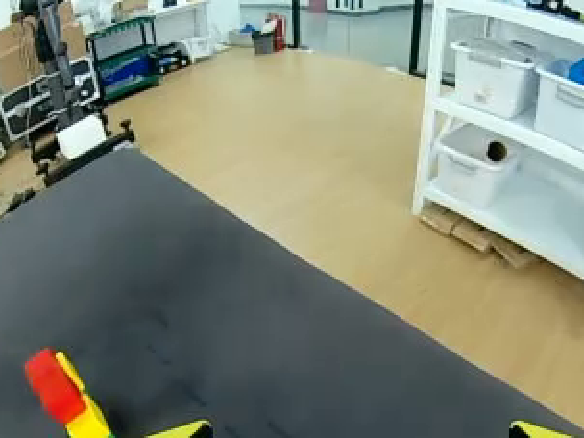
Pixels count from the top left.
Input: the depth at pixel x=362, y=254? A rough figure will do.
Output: 1.6 m
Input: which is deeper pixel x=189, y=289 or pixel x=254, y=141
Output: pixel x=254, y=141
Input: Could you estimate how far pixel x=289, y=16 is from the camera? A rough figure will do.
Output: 3.8 m
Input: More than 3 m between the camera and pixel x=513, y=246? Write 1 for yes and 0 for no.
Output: 0
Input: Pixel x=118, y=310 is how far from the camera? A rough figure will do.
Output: 0.5 m
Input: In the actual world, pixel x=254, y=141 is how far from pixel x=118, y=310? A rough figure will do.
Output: 2.0 m
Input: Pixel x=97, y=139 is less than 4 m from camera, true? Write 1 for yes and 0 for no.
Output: 1
